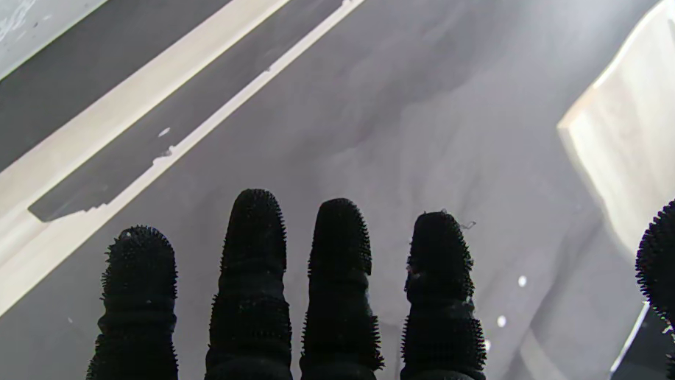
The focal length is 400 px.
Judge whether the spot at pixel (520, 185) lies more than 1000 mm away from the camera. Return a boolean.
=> false
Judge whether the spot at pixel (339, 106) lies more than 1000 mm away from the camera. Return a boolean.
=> false
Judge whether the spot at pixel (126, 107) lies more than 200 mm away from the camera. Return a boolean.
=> true
